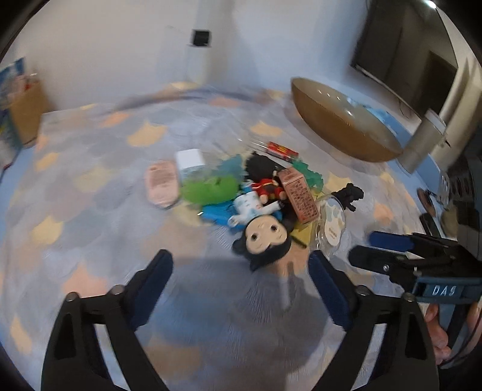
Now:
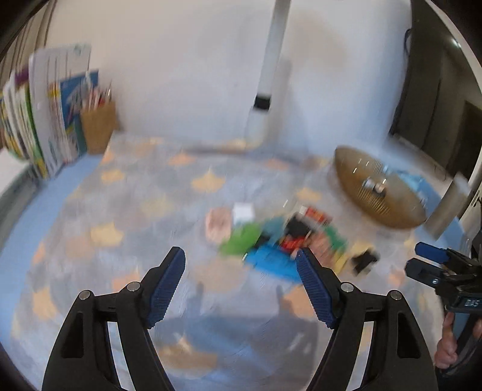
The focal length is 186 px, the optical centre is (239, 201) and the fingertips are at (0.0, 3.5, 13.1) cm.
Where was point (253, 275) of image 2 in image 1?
[216, 235]
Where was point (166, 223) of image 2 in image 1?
[103, 194]
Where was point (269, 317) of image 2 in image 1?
[248, 285]
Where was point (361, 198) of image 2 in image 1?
[327, 131]
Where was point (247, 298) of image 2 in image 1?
[215, 265]
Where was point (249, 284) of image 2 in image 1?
[214, 247]
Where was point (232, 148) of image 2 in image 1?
[170, 92]
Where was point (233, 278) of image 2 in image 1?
[193, 243]
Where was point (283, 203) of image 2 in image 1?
[237, 143]
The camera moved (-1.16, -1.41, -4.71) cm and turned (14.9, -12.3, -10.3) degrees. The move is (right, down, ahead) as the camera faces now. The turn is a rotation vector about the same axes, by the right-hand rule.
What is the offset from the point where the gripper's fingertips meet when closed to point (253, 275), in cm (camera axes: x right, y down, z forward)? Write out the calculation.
Match in image 1: (216, 235)
Lens distortion: too large to triangulate
Depth ≈ 20.1 cm
Right of the camera ≈ 1.6 cm
Down from the camera ≈ 8.5 cm
Offset = (right, down, depth) − fingertips = (1.6, 8.5, 20.1) − (0.0, 3.5, 13.1) = (1.6, 5.0, 7.0) cm
Between the fingers? no
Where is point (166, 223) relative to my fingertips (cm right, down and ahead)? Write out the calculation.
Match in image 1: (103, 194)
Lens distortion: too large to triangulate
Depth ≈ 23.7 cm
Right of the camera ≈ -9.9 cm
Down from the camera ≈ 3.1 cm
Offset = (right, down, depth) − fingertips = (-9.9, 3.1, 23.7) − (0.0, 3.5, 13.1) = (-9.9, -0.4, 10.6) cm
Between the fingers? no
